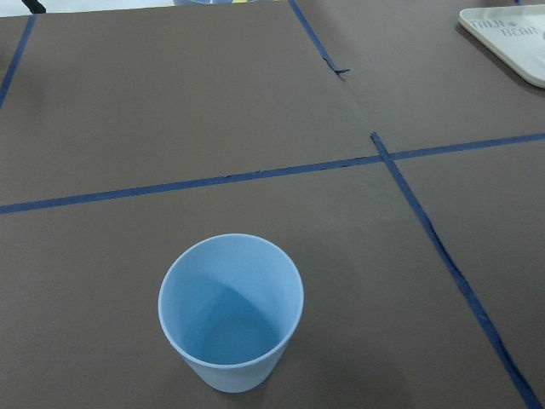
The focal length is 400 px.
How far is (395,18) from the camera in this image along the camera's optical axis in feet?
2.062

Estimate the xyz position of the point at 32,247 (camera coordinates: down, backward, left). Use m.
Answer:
(0.033, -0.324, 0.197)

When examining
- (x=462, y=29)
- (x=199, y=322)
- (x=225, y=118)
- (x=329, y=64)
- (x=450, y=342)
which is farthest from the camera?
(x=462, y=29)

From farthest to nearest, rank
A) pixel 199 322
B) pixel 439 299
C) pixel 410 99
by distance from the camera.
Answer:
pixel 410 99
pixel 439 299
pixel 199 322

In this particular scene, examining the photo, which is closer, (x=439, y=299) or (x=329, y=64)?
(x=439, y=299)

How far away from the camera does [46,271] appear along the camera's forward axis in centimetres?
31.0

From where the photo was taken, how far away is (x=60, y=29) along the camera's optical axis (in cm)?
56.5

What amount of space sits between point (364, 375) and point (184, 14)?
1.872 feet

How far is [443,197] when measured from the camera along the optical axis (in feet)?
1.237

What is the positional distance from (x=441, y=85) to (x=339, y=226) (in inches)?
11.01

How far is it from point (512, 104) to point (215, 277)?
1.429 feet

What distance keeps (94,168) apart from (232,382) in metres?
0.260

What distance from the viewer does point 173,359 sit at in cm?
27.1

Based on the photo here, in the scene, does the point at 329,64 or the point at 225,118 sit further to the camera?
the point at 329,64

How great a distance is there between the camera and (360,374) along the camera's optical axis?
268 mm

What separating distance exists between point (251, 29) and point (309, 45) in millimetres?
93

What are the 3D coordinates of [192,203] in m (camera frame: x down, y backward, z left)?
(-0.003, -0.361, 0.074)

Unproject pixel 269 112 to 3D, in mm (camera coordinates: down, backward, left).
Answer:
(-109, -455, 4)

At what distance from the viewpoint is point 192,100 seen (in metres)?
0.464

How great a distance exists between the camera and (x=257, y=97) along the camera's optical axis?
1.550 ft

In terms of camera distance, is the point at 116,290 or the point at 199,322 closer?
the point at 199,322

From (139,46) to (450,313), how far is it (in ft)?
1.636

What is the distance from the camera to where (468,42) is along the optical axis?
23.06 inches
